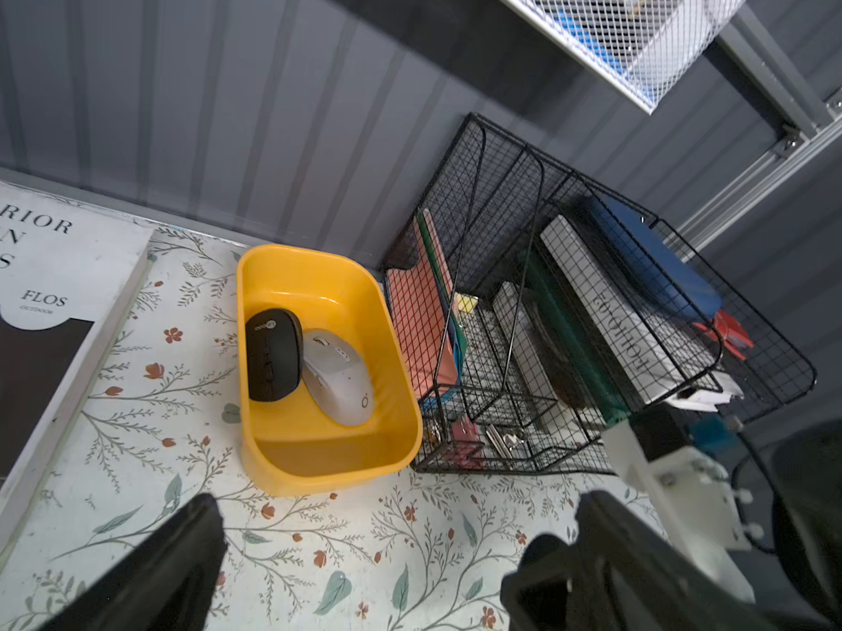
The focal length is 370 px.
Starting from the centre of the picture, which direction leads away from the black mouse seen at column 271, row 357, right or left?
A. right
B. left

A.

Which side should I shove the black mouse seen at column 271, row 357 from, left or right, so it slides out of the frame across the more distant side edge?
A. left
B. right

A.

